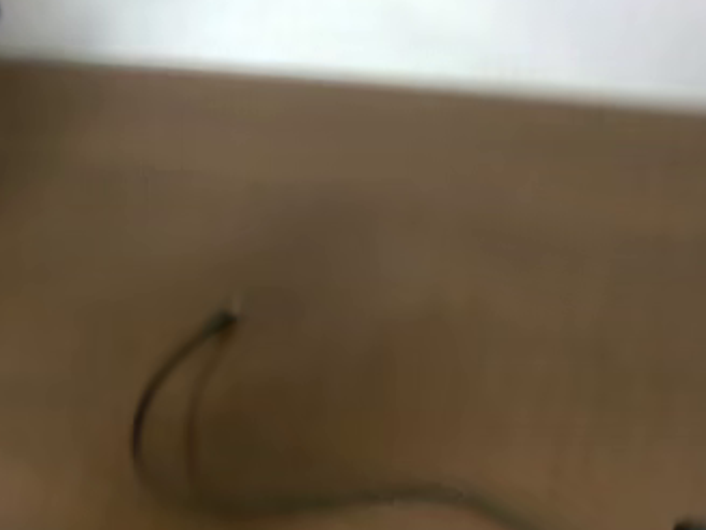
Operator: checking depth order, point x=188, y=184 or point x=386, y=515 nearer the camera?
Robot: Point x=386, y=515.
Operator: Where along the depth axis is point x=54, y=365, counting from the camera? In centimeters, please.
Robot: 45.8 cm.
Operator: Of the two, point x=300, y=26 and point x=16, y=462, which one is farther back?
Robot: Point x=300, y=26.
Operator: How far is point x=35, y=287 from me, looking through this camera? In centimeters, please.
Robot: 51.5 cm.
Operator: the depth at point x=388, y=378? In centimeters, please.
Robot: 42.3 cm.
